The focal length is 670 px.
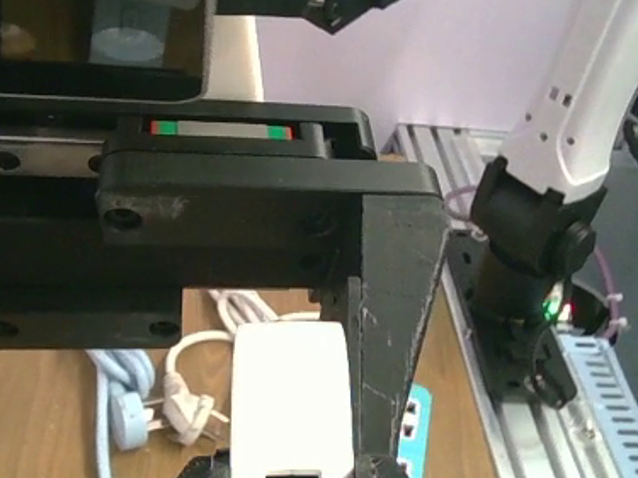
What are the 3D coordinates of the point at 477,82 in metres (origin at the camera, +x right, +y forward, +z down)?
(0.185, 0.795, -0.183)

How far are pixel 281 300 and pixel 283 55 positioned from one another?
317 mm

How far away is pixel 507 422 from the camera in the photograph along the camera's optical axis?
0.50m

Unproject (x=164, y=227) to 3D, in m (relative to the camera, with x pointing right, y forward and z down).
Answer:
(-0.032, 0.136, -0.002)

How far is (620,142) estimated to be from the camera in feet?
2.77

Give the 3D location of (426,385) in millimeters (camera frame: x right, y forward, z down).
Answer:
(82, 511, 112)

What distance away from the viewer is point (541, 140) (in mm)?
457

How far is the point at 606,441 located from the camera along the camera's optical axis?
1.618ft

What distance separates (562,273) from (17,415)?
40.0 centimetres

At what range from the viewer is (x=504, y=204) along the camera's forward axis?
19.45 inches

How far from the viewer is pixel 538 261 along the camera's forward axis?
1.611 ft

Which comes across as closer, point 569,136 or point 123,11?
point 123,11

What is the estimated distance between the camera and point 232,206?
134 millimetres

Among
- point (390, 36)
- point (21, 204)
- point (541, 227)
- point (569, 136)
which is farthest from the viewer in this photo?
point (390, 36)

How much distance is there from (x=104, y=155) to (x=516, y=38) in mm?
715

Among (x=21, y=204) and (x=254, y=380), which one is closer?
(x=254, y=380)

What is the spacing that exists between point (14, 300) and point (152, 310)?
0.108 ft

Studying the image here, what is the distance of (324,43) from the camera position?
0.74 m

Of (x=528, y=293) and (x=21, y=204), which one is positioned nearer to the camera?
(x=21, y=204)

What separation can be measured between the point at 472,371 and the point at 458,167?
0.30 m

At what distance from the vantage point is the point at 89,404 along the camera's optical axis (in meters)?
0.46

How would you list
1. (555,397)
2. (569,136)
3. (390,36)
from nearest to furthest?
(569,136) → (555,397) → (390,36)

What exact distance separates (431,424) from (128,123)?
403mm
